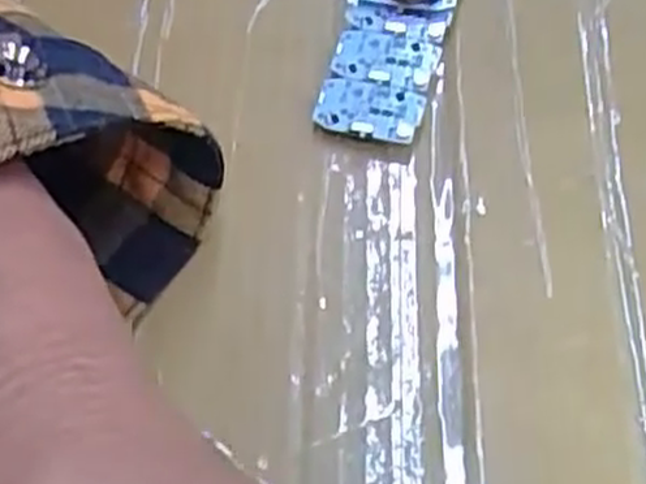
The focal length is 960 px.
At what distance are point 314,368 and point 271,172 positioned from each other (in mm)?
60

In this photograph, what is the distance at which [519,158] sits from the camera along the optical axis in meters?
0.264

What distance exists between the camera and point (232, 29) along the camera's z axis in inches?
11.54

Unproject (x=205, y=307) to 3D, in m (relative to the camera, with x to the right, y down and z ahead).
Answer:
(-0.031, 0.017, 0.252)

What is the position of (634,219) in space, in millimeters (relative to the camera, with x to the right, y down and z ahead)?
(84, -6, 256)

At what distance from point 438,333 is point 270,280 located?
0.154 ft

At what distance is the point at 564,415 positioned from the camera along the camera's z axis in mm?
227

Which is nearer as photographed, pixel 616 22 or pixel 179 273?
pixel 179 273

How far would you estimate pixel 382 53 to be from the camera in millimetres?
276

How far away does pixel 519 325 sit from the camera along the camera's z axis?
0.788ft

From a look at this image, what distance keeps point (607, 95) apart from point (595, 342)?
78 millimetres

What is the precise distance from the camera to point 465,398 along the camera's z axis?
9.13 inches

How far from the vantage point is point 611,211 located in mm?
255

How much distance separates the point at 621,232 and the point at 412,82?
0.232 ft

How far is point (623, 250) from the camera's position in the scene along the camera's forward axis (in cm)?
25.0

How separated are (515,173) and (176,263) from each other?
0.095 m

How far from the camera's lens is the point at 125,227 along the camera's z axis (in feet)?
0.846

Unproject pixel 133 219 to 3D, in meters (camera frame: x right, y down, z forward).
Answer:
(-0.051, -0.006, 0.258)

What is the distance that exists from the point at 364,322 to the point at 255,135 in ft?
0.217
